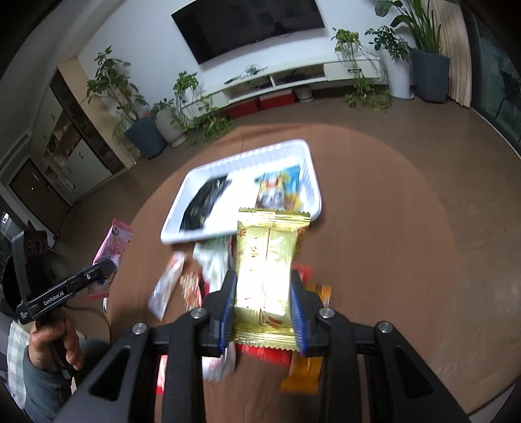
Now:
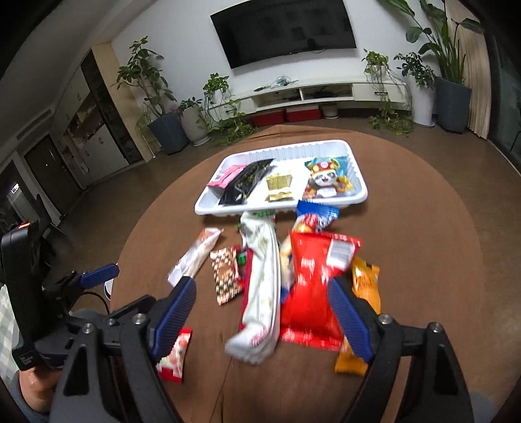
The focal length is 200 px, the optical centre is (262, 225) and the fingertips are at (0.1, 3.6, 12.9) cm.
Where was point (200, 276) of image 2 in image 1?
[173, 301]
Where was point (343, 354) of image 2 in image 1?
[291, 377]
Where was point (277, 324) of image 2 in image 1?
[232, 346]
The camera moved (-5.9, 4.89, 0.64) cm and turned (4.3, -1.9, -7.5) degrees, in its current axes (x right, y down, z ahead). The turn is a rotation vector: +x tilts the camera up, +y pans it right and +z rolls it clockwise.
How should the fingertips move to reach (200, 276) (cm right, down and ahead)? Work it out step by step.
Match in image 1: (173, 301)
Lens distortion: too large to triangulate
Depth by eye ~ 26.5 cm
Right of the camera ~ -8.8 cm
Down from the camera ~ 7.2 cm
Offset = (right, down, depth) - fingertips = (-8.8, 7.2, 26.5) - (0.1, 3.6, 12.9) = (-8.9, 3.6, 13.6) cm
Would closing now pinch that exact spot? no
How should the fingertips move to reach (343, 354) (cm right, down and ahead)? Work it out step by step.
Match in image 1: (291, 377)
Lens distortion: too large to triangulate
Depth by eye ~ 13.2 cm
Right of the camera ~ 6.8 cm
Down from the camera ~ 11.0 cm
Offset = (right, down, depth) - fingertips = (6.8, 11.0, 13.2) - (0.1, 3.6, 12.9) = (6.7, 7.4, 0.3) cm
Would closing now pinch that exact spot? no
